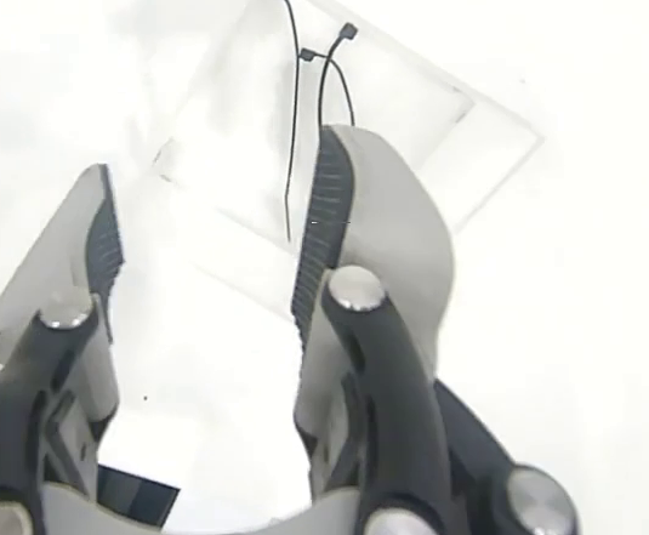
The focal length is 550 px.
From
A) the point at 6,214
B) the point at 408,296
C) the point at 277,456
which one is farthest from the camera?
the point at 277,456

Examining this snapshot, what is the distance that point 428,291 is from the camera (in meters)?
0.093

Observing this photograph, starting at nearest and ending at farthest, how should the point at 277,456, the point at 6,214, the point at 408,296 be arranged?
the point at 408,296, the point at 6,214, the point at 277,456

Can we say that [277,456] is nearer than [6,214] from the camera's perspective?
No

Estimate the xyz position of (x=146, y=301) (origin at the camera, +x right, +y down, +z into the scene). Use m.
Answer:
(-0.077, 0.014, 0.224)

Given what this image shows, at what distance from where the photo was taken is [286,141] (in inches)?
7.62

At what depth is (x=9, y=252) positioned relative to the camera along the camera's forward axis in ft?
0.678

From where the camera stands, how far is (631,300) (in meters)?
0.240

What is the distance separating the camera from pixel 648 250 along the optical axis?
229 millimetres

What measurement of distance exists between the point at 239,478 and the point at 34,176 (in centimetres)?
17.5

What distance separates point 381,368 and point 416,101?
13.5 cm

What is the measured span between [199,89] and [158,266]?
7.6 cm

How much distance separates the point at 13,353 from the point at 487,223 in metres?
0.177

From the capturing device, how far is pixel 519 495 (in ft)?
0.253

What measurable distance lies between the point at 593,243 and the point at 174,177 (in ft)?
0.512

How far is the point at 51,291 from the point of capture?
0.088m

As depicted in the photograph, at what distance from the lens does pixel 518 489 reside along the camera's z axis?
0.078m

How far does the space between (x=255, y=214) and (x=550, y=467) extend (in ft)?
0.575

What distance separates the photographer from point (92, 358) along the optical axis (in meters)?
0.085

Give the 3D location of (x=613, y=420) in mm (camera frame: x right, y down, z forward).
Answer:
(112, 57, 271)

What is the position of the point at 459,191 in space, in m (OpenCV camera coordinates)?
(0.046, -0.030, 0.210)
